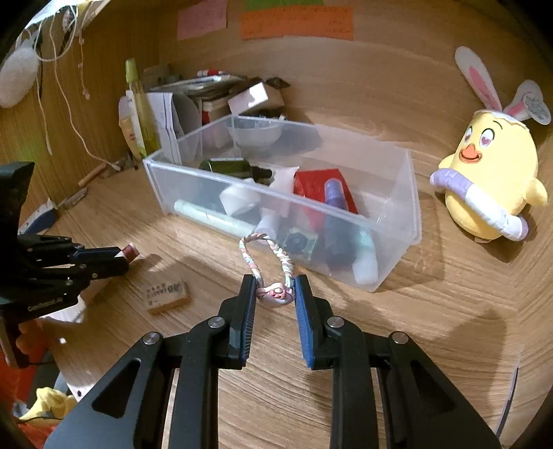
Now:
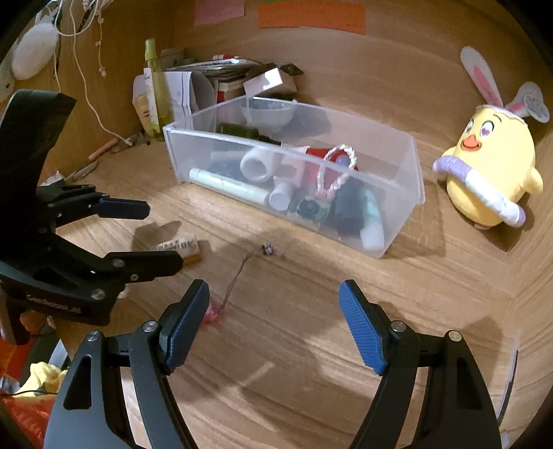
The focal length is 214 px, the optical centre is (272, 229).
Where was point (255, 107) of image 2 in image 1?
[241, 127]
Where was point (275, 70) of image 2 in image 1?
[260, 85]
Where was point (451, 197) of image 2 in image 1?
[451, 211]
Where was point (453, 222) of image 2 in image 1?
[453, 239]
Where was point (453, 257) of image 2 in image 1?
[452, 280]
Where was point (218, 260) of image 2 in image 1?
[205, 303]
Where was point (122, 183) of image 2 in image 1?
[110, 214]
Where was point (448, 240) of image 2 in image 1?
[447, 261]
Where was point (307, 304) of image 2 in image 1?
[295, 347]
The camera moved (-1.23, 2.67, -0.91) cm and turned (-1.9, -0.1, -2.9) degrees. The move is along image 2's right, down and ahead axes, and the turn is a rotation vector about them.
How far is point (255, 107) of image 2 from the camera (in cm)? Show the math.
In image 1: (241, 127)
Lens distortion: too large to triangulate
Depth by eye: about 30.0 cm
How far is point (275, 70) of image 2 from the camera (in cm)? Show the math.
In image 1: (260, 85)
Lens distortion: too large to triangulate
Depth by eye: about 28.2 cm
